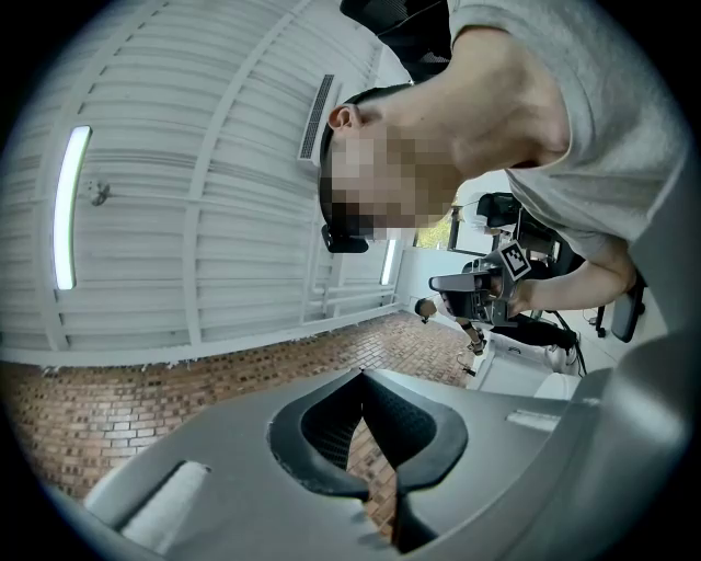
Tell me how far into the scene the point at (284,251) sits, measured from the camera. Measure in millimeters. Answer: 1787 mm or so.
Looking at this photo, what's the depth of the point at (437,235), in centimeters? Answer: 323.8 cm or so.
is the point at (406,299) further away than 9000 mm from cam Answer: no
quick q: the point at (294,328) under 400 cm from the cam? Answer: yes
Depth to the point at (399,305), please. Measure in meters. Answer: 3.506 m from the camera.
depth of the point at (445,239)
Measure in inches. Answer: Roughly 123.3 in from the viewpoint.
